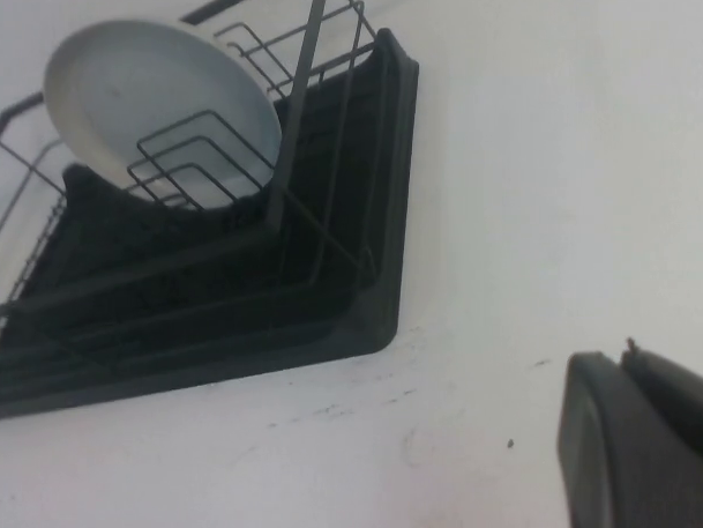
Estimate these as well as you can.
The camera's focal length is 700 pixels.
[request] Let me know the depth of the point at <251, 287>. In centimeters, please. A rough figure will do. Number only.
[reply] 52
[request] How far is the point at <84, 4> to the rack at <366, 297>? In centimeters, please. A rough figure will do. Number only.
[reply] 58
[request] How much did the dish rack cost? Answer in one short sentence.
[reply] I can't tell the rack's price from a photo.
[request] Work out how far the point at <303, 64> is from the point at <251, 287>. In centimeters, please. A rough figure will do. Number only.
[reply] 17
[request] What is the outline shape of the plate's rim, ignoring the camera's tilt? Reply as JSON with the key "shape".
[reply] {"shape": "round"}
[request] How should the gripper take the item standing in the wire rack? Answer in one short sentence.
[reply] Grip it gently by its exposed upper rim and lift it clear of the wires before moving it sideways.
